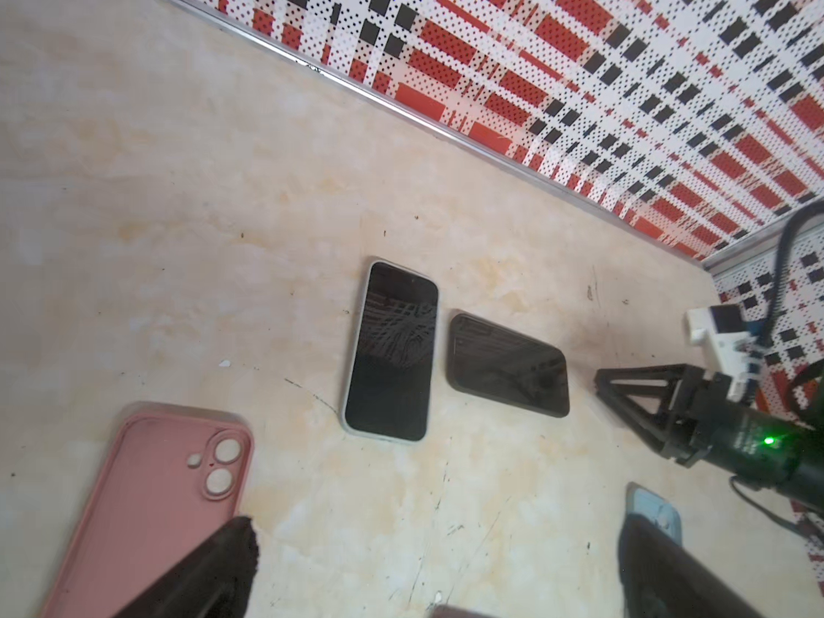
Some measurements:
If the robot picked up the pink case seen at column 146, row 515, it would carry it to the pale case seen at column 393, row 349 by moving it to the right in the frame.
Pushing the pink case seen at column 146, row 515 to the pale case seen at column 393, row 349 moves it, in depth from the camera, farther
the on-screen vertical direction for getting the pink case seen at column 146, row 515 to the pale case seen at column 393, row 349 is up
